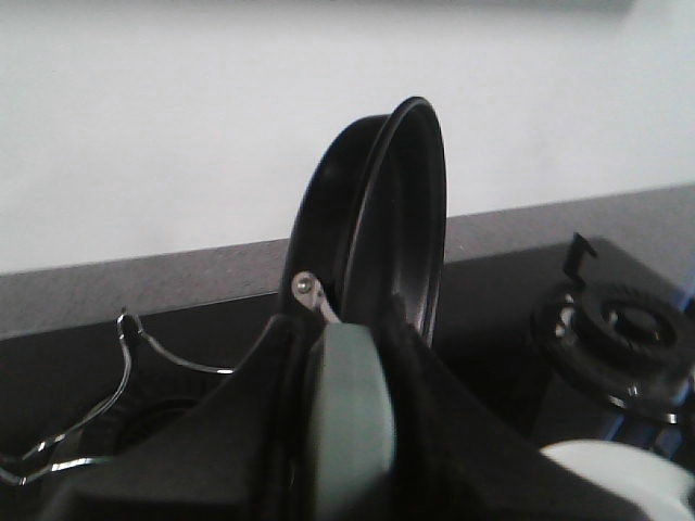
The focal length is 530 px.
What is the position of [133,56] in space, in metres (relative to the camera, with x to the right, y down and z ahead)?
(-0.187, -0.156, 0.466)

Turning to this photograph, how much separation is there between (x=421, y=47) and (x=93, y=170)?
36.2cm

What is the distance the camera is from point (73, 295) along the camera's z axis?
52.3 centimetres

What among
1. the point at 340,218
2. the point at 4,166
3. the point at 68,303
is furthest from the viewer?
the point at 68,303

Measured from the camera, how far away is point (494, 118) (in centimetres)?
68.3

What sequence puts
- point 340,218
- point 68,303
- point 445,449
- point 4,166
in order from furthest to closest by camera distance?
point 68,303
point 4,166
point 340,218
point 445,449

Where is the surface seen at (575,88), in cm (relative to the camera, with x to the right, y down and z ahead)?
(30.3, -19.8, 71.7)

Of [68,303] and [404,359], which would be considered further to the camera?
[68,303]

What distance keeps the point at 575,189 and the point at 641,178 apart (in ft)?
0.47

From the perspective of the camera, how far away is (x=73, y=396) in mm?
420

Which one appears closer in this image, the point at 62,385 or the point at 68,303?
the point at 62,385

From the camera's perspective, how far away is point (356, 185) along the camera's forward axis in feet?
0.52

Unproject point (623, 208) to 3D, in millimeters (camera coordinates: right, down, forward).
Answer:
(410, -41, 798)

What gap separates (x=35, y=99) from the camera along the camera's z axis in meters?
0.45

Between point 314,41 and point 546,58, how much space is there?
31.4 cm

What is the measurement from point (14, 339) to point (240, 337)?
0.19 meters

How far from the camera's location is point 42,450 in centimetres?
37.5

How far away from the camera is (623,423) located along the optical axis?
0.44 m

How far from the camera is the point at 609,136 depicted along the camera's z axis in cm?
79.4

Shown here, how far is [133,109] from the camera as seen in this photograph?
0.49 m

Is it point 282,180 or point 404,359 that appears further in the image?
point 282,180

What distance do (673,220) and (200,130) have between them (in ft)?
2.19

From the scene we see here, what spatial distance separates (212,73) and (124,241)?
0.20 metres
